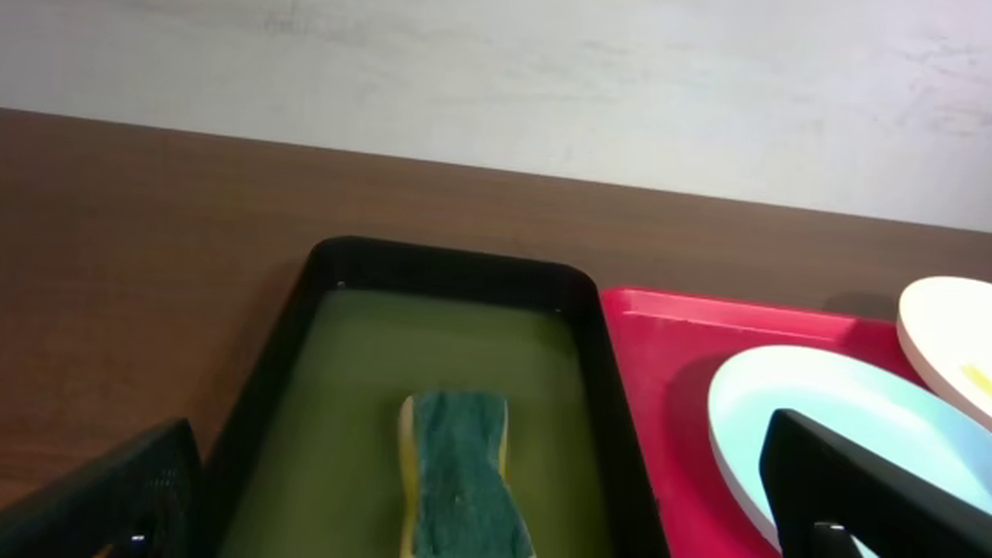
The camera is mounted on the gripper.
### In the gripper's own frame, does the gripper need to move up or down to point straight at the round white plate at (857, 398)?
down

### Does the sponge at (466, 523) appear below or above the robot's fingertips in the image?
Below

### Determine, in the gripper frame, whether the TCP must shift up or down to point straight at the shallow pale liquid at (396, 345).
down

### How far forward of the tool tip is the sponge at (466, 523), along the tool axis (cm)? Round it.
9

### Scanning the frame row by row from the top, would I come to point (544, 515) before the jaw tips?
No

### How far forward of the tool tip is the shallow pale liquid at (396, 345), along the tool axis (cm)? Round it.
22

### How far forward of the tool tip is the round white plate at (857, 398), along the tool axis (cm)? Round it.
22

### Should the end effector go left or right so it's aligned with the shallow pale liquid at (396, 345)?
left

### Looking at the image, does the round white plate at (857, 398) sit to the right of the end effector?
Yes

